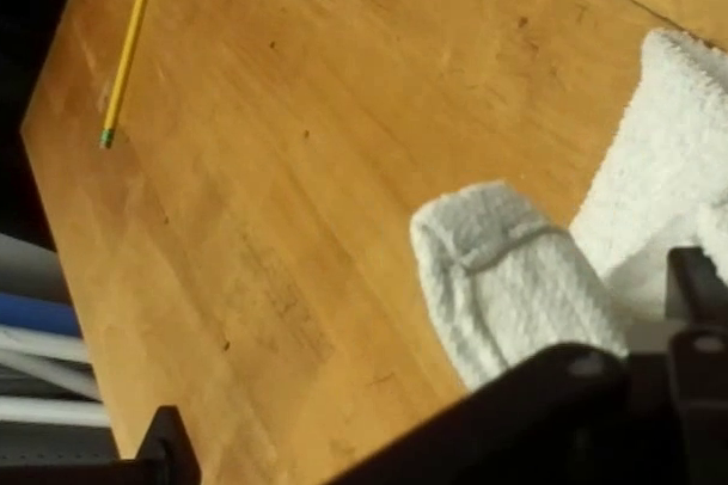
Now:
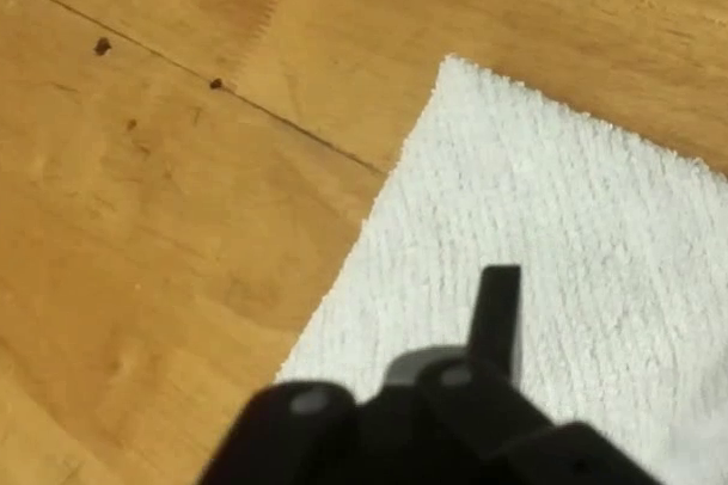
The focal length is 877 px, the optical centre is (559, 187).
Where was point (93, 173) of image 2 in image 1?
[489, 67]
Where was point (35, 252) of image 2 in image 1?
[440, 137]
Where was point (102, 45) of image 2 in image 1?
out of view
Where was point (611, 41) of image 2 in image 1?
out of view
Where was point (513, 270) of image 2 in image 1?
moved
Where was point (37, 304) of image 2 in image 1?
[441, 183]
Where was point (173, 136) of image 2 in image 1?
[559, 34]
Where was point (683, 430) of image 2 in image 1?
out of view
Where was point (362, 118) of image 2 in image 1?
out of view
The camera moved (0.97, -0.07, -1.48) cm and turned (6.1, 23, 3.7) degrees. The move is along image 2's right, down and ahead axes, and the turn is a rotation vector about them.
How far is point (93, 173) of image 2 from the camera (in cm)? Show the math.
Same point in image 1: (489, 67)
Lens distortion: small
Corrected for the turn = (489, 67) rotated by (-6.1, -23, -3.7) degrees = (98, 171)
Shift in x = 98 - 93 = 5 px, too small to triangulate
Depth by eye: about 38.2 cm
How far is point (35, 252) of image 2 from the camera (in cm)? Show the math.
Same point in image 1: (440, 137)
Lens distortion: small
Corrected for the turn = (440, 137) rotated by (-6.1, -23, -3.7) degrees = (37, 253)
Shift in x = 37 - 35 = 2 px, too small to triangulate
Depth by eye: about 38.6 cm
